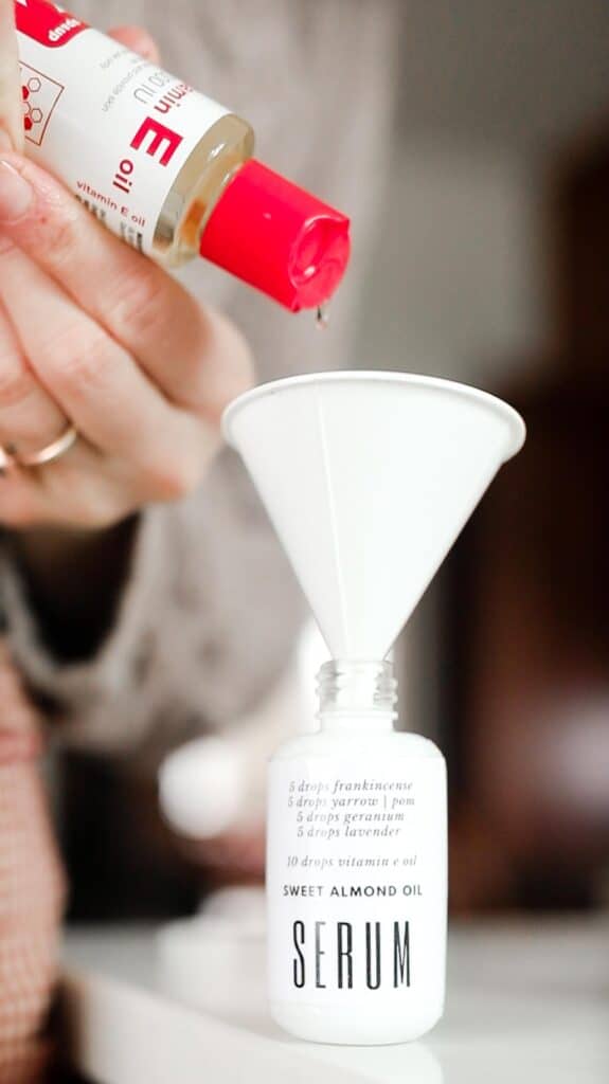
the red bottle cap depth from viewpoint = 16.5 inches
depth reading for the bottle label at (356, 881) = 15.4 inches
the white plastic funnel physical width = 2.4 inches
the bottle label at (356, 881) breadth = 1.5 inches
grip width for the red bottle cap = 0.9 inches
